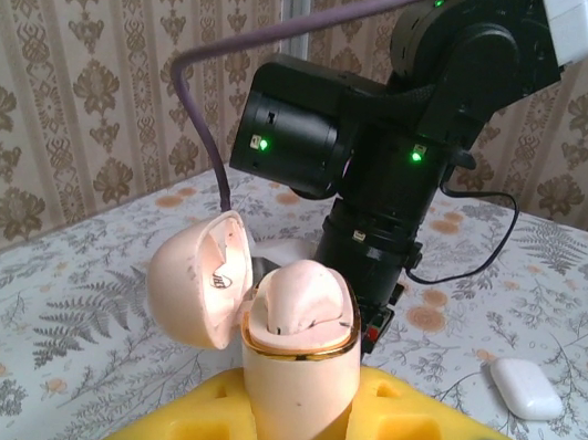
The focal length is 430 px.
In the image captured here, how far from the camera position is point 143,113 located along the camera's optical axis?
2.176ft

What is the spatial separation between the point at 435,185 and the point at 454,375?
219 millimetres

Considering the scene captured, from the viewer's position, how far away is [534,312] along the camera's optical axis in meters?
0.470

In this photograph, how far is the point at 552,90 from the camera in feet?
2.160

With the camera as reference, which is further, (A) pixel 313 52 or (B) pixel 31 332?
(A) pixel 313 52

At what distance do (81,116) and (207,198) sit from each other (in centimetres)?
20.5

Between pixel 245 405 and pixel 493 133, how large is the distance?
763 mm

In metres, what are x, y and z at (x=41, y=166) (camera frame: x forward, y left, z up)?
(0.560, 0.329, 0.070)

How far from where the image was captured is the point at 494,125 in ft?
2.378

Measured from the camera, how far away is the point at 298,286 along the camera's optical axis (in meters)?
0.075

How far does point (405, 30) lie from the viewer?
0.235 meters

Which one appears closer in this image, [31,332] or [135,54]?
[31,332]

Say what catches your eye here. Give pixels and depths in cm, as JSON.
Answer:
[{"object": "charging case", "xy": [300, 383], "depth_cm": 6.9}]

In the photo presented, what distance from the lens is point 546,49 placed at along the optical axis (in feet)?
0.683

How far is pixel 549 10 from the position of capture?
201 millimetres

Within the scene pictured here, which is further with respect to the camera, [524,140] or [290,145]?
[524,140]

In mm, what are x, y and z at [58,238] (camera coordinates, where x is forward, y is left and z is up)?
(548, 302, -24)

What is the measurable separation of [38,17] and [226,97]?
342mm
